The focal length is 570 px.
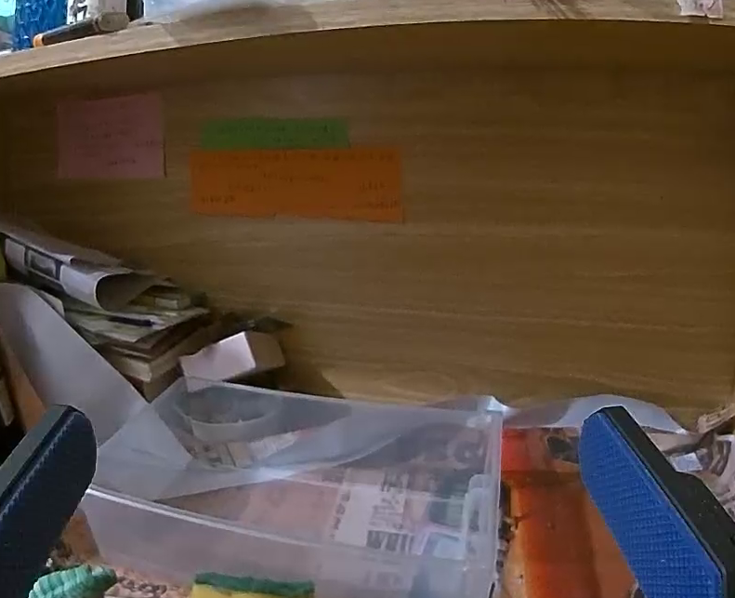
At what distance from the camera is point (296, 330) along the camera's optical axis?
543 millimetres

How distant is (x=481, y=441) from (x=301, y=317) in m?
0.214

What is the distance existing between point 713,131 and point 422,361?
32.7 cm

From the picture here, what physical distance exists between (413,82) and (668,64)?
21.1 cm

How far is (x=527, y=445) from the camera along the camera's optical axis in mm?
508

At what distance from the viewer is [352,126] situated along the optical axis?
475 millimetres

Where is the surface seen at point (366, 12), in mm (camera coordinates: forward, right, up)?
(242, 1, 132)

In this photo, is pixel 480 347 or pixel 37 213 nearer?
pixel 480 347

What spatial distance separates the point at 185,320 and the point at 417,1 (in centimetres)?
35.1

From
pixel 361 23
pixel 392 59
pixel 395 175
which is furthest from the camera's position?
pixel 395 175

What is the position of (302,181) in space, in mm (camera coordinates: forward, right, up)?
(501, -58, 104)

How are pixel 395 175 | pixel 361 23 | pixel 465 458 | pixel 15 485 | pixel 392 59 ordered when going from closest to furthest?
pixel 15 485
pixel 361 23
pixel 392 59
pixel 465 458
pixel 395 175

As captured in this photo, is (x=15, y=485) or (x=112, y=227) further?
(x=112, y=227)

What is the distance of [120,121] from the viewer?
526 mm

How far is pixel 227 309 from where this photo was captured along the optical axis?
55.6 cm

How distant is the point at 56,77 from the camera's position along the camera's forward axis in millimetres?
350

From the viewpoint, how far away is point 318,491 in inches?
17.11

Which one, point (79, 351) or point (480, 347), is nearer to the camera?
point (79, 351)

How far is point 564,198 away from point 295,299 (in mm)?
258

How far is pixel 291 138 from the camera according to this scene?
49.1 centimetres

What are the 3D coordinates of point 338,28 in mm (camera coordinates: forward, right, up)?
(248, -13, 127)

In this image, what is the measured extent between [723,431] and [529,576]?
23.8 centimetres

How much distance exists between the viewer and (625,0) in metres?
0.211
